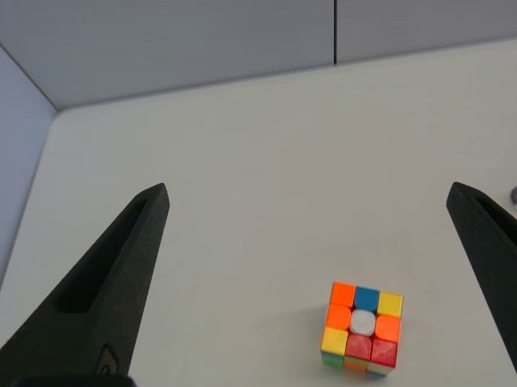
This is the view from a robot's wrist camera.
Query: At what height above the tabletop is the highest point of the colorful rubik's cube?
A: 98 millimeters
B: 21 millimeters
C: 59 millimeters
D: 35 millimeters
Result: C
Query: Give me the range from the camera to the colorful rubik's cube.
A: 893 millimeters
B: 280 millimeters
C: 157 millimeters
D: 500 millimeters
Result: B
